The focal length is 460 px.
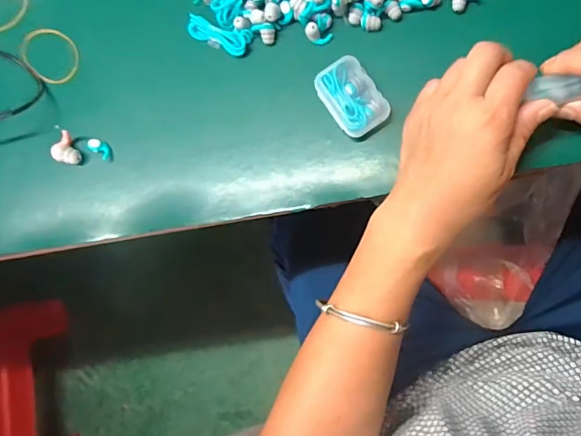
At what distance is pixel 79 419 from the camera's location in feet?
3.736

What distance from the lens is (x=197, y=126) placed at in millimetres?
366

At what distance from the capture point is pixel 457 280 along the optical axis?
0.531 m

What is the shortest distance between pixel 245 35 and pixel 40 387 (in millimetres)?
1004

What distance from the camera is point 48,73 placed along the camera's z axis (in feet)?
1.312

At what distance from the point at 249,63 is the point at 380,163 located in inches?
5.10

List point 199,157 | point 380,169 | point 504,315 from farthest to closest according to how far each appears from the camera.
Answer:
point 504,315, point 199,157, point 380,169

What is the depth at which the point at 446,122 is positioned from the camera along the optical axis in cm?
26.8

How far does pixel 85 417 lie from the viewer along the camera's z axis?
1142 millimetres

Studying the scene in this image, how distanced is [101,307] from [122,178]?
0.876m

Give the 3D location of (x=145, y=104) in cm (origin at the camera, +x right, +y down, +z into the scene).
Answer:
(-11.0, -8.8, 38.2)

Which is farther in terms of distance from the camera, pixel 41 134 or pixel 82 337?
pixel 82 337

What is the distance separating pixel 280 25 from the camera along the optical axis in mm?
354

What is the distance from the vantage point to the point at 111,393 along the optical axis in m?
1.157

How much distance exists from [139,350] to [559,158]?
1.094 m

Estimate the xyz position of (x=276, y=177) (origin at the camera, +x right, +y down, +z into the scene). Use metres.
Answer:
(-0.008, -0.030, 0.345)

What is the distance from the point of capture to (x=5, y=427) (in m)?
0.993

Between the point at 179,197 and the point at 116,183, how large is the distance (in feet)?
0.175

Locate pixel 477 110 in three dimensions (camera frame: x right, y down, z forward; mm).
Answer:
(111, -64, 259)

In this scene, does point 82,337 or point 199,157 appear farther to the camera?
point 82,337

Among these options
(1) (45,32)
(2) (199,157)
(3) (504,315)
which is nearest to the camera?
(2) (199,157)

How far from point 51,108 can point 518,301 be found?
493 mm

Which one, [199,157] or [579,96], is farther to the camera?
[199,157]
